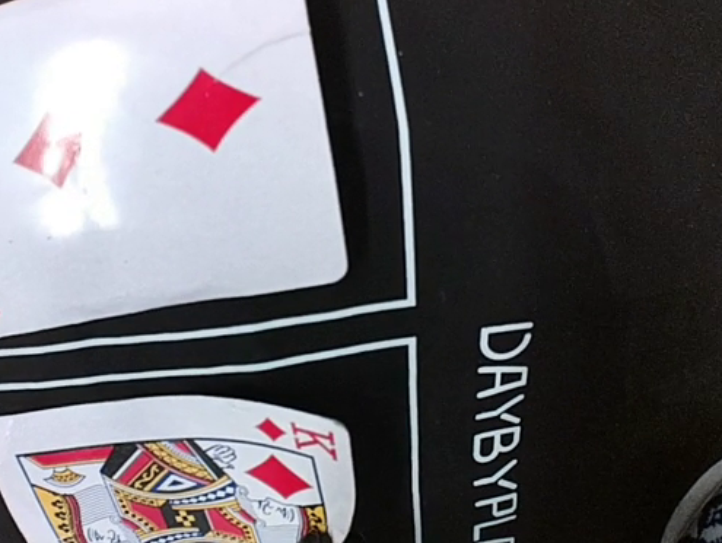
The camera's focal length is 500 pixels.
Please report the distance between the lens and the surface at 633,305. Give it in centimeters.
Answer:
9.9 cm
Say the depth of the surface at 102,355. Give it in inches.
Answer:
3.2 in
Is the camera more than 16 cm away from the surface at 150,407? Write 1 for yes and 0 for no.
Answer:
0
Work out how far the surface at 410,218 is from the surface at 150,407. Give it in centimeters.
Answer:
5.9 cm
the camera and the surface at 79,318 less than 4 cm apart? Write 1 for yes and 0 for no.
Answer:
0
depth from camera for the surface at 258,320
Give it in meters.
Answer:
0.085 m
